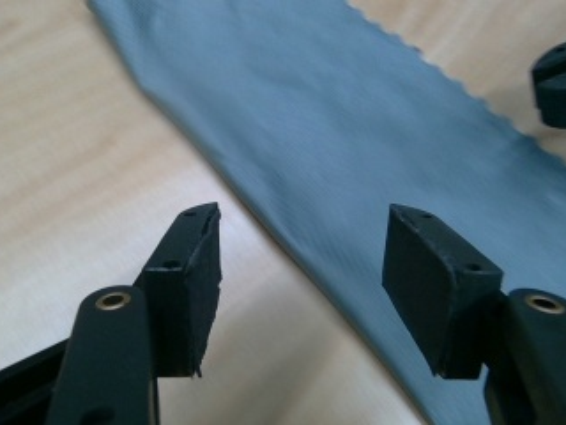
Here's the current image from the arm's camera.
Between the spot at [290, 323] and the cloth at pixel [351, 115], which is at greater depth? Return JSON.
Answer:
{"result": "cloth at pixel [351, 115]"}
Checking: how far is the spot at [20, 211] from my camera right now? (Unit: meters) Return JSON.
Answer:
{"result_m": 0.133}
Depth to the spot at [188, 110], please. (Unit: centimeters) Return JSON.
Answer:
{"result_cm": 16.5}
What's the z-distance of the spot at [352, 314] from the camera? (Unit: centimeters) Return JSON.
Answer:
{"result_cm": 12.7}
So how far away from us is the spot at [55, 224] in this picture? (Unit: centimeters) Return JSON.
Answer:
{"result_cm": 13.2}
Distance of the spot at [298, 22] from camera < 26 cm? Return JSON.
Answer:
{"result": true}
